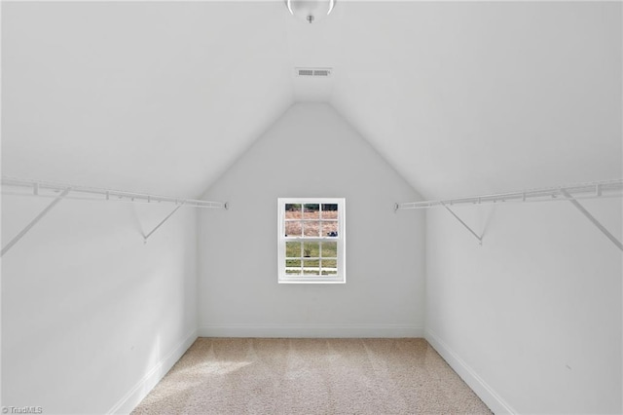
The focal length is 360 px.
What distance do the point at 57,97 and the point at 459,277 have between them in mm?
3225

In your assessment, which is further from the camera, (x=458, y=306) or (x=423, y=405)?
(x=458, y=306)

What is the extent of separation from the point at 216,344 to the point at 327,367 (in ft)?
4.43

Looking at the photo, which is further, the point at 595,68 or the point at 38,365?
the point at 38,365

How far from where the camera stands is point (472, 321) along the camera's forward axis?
3.06 m

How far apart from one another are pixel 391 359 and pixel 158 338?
2.25 metres

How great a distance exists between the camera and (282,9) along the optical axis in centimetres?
204

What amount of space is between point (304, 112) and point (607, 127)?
10.7 ft

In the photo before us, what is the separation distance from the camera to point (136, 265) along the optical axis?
282 centimetres

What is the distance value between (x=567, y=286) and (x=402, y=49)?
5.18 feet

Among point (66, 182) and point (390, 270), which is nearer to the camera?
point (66, 182)

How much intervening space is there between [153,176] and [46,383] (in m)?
1.40

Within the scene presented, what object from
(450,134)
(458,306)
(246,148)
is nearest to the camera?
(450,134)

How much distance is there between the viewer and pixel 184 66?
6.09 feet

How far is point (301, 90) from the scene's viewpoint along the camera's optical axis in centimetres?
377

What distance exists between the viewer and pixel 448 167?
283 centimetres

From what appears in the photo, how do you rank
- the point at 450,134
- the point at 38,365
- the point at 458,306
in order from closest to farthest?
the point at 38,365 < the point at 450,134 < the point at 458,306

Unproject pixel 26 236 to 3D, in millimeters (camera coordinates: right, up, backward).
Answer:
(-1380, -139, -1756)

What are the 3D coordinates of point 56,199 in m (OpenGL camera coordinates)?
(-1.12, 0.04, -1.60)

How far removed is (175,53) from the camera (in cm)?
172

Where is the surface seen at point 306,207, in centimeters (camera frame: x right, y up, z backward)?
(-7, -1, -450)

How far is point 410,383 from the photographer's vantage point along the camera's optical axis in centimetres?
317

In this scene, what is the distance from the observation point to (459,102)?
1985 mm
